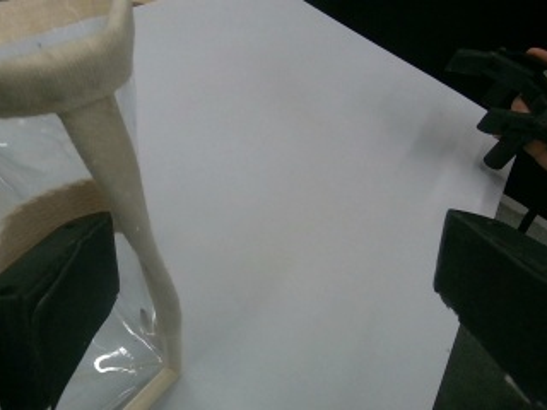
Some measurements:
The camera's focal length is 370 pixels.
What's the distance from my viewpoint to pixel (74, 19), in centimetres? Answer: 43.8 centimetres
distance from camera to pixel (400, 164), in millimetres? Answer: 434 millimetres
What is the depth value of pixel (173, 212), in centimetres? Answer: 30.0 centimetres
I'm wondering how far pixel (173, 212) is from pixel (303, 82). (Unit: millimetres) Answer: 264 millimetres
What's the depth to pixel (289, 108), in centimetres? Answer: 43.2 centimetres
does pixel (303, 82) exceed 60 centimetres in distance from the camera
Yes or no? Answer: no
